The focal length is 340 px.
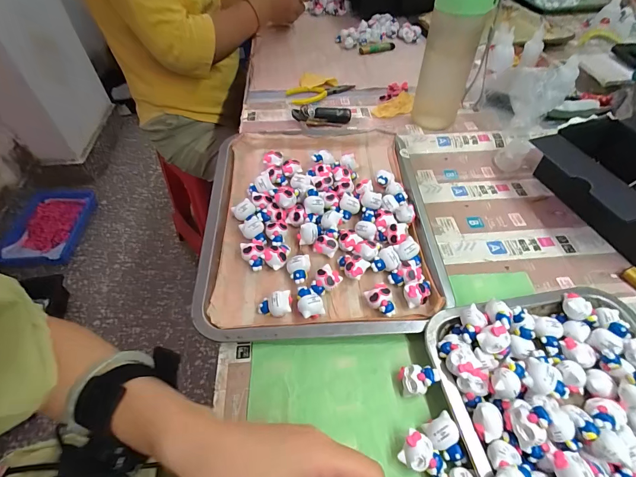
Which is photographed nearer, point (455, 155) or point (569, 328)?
point (569, 328)

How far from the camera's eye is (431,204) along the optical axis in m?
0.46

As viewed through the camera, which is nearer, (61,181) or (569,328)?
(569,328)

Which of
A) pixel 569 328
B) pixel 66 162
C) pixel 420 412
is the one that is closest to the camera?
pixel 420 412

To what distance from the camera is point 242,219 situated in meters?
0.41

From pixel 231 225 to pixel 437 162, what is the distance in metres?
0.32

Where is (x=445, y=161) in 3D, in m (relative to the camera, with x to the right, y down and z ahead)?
(0.194, -0.117, 0.511)

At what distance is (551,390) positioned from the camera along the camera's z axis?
0.876 ft

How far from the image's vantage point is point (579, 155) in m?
0.42

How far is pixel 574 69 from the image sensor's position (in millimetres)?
532

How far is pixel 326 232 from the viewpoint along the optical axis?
0.39m

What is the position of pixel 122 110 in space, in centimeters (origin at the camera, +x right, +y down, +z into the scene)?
(-129.7, -84.8, 224.0)

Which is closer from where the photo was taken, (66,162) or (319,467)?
(319,467)

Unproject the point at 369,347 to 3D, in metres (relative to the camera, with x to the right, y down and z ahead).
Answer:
(0.050, 0.106, 0.326)

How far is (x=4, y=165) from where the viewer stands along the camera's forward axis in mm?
1514

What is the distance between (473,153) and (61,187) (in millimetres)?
1914

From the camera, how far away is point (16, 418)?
0.761 ft

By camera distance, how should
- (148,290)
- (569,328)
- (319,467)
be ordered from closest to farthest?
(319,467)
(569,328)
(148,290)

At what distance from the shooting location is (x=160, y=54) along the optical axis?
69.1 cm

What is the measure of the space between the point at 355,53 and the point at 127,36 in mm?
491

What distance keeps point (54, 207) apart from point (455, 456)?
6.186 feet

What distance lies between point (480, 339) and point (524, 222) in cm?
21.4

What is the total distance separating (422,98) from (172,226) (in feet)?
4.14
